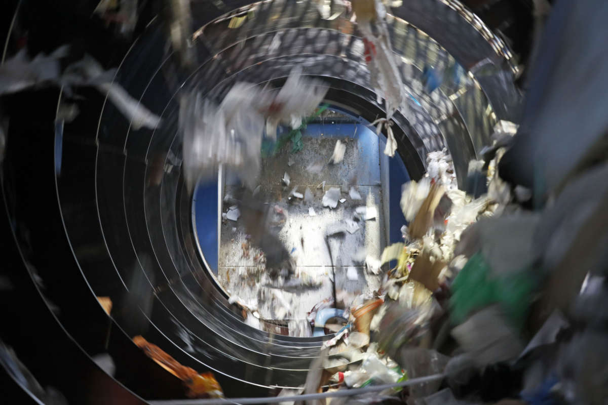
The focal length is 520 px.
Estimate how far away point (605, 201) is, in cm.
90.8
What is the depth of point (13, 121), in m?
1.155
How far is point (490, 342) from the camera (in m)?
1.147
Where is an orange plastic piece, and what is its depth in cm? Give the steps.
Position in the image: (182, 371)
Endpoints: (133, 338), (220, 397)
Apparent size = √((220 − 133)² + (397 − 338)²) = 105 px
Physical size ≈ 32.0 cm
Distance = focal length × physical size ÷ apparent size = 520 × 32.0 ÷ 105 = 158.5 cm
